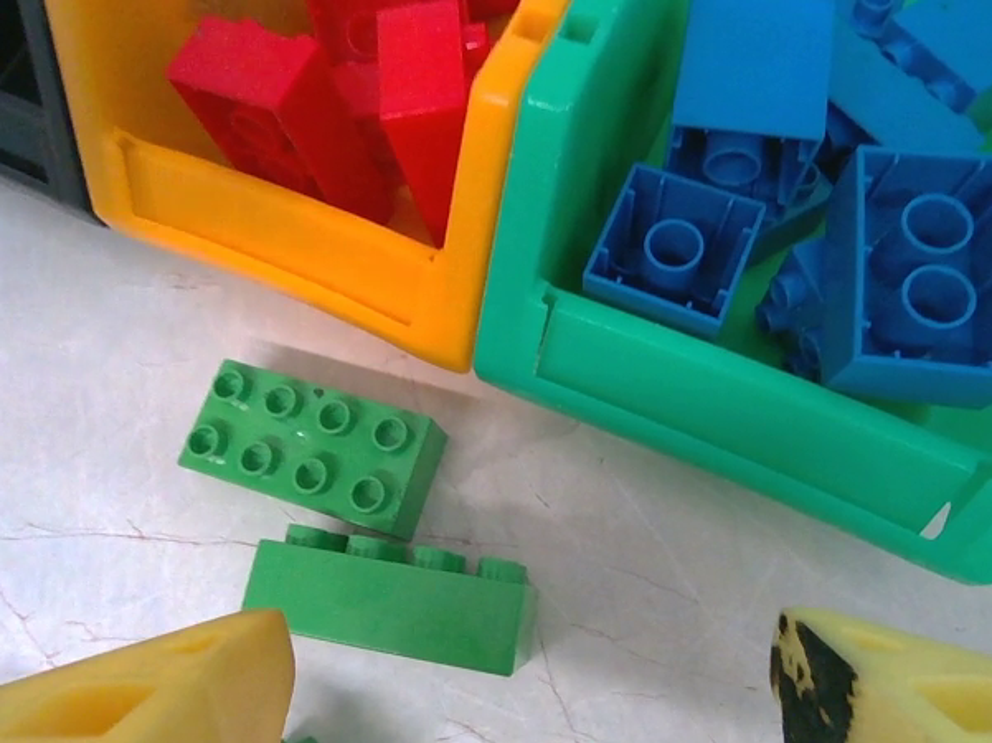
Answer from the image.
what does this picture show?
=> a robot gripper's yellow fingers near some green toy bricks on a pale surface, with bins of red and blue bricks behind them.
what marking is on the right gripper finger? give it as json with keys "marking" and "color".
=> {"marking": "worn, patchy area at the tip", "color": "black"}
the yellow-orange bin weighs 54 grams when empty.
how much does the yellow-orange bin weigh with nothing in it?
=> 54 grams
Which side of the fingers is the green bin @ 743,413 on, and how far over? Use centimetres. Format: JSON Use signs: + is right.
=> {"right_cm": 4}
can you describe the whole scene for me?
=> two green toy bricks lie on a pale, scratched surface, with a bit of something else green at the bottom edge. behind them are a yellow-orange bin holding red bricks and a green bin holding blue bricks, with part of something black in the top left corner. two yellow gripper fingers poke in at the bottom corners.
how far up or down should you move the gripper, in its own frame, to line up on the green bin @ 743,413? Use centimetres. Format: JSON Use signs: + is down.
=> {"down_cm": -1}
